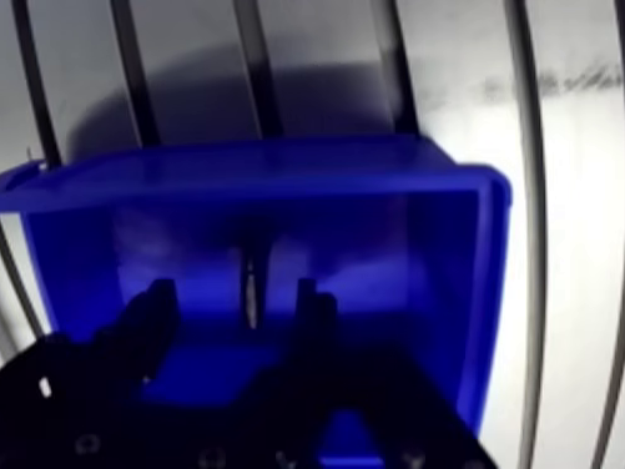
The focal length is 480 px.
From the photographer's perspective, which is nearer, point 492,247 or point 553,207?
point 492,247

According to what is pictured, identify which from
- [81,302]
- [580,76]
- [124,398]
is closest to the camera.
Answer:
[124,398]

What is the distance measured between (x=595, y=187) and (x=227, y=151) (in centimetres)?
14.9

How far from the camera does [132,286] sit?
20.4 cm

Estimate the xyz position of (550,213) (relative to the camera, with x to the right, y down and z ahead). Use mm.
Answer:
(99, -9, 182)

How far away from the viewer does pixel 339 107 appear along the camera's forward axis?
0.174 m

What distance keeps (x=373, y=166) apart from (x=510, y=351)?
0.446 ft

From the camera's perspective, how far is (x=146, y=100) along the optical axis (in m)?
0.183

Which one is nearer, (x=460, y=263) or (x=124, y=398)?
(x=124, y=398)

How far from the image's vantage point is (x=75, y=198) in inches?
4.52

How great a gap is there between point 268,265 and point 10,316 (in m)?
0.154

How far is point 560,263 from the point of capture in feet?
0.618

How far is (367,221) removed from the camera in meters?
0.186

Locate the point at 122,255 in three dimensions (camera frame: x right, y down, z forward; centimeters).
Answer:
(-8.4, 0.9, 19.9)

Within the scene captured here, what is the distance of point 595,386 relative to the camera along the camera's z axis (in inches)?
8.26

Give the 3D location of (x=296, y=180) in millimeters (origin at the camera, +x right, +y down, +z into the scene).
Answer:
(-4, -13, 111)

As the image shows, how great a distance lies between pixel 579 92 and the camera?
0.535 feet

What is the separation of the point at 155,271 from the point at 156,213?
27mm

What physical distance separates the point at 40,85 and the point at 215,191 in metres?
0.138

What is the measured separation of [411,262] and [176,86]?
117 mm

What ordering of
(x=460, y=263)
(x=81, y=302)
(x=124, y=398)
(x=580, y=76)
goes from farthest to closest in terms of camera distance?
(x=81, y=302), (x=580, y=76), (x=460, y=263), (x=124, y=398)

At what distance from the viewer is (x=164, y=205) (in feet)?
0.620
